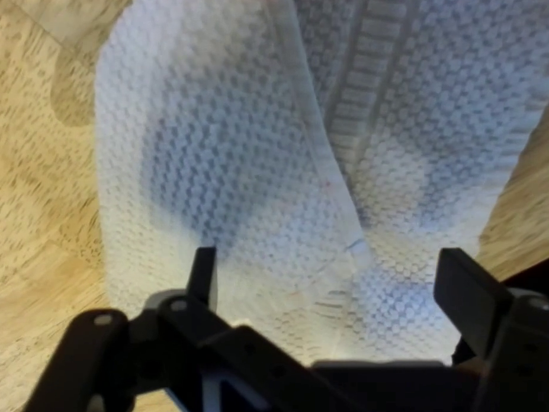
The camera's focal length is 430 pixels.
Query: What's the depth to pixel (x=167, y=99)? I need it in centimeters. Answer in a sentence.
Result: From where the picture was taken, pixel (x=167, y=99) is about 13.6 cm away.
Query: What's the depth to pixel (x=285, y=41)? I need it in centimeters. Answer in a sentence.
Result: From where the picture was taken, pixel (x=285, y=41) is about 12.9 cm away.
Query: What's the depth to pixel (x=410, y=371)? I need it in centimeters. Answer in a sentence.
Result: From where the picture was taken, pixel (x=410, y=371) is about 9.5 cm away.
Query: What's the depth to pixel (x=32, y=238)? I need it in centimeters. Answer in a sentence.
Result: From where the picture was taken, pixel (x=32, y=238) is about 19.8 cm away.
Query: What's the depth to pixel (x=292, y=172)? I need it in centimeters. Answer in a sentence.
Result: From where the picture was taken, pixel (x=292, y=172) is about 15.5 cm away.
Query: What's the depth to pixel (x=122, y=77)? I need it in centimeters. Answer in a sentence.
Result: From where the picture was taken, pixel (x=122, y=77) is about 13.5 cm away.
